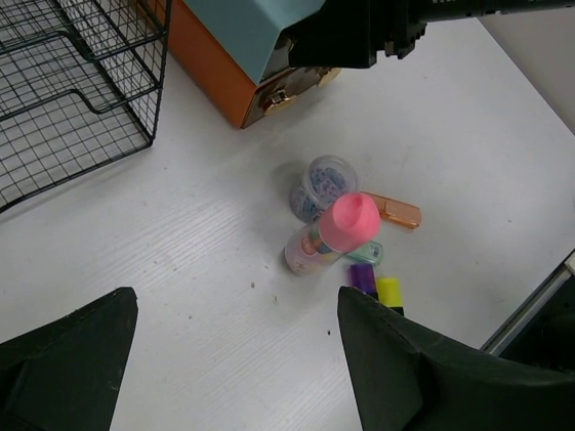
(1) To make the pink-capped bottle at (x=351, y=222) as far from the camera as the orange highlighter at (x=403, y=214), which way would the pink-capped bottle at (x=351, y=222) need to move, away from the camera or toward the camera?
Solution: Away from the camera.
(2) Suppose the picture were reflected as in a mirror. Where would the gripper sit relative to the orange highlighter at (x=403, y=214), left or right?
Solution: Right.
